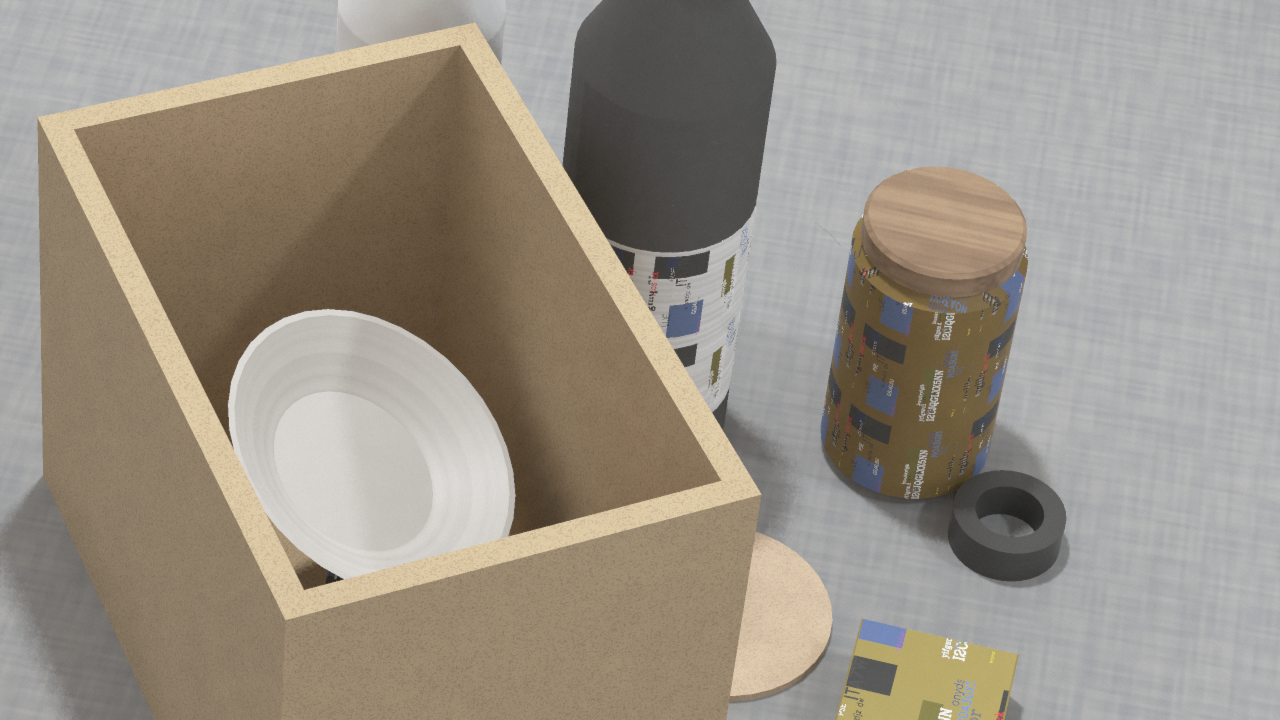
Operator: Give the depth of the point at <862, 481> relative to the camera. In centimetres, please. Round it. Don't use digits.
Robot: Two hundred centimetres
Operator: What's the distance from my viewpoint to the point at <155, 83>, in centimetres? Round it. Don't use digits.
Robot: Two hundred sixteen centimetres
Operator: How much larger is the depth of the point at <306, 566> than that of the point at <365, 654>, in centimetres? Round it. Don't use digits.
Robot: Twenty-eight centimetres
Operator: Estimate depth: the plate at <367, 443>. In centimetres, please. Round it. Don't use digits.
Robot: One hundred eighty-six centimetres
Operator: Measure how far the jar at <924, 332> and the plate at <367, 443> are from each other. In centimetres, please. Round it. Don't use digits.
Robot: Twenty-six centimetres
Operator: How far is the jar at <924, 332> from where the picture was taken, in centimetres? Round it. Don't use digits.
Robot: One hundred ninety-two centimetres
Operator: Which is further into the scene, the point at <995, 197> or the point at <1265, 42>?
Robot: The point at <1265, 42>
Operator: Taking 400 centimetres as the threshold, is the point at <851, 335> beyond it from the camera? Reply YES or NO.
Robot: NO
